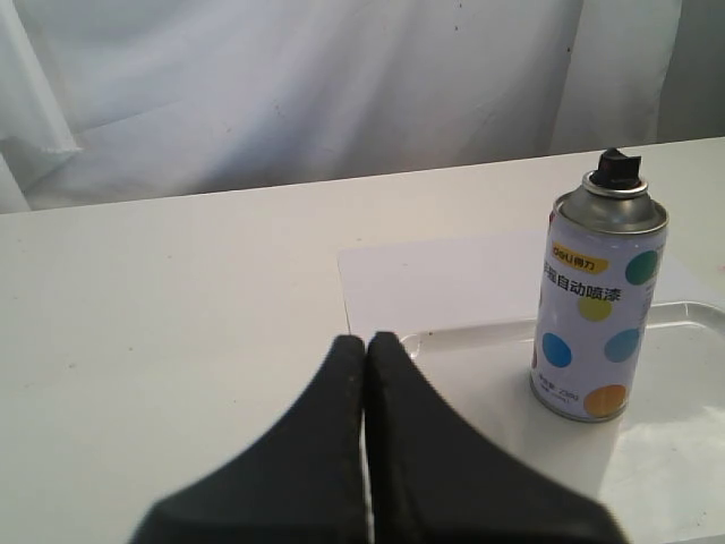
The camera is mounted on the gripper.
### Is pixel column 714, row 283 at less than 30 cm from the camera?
No

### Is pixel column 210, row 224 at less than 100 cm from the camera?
Yes

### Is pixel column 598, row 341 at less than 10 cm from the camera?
No

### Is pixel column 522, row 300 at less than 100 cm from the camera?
Yes

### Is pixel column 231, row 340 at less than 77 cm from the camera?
Yes

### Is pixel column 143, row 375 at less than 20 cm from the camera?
No

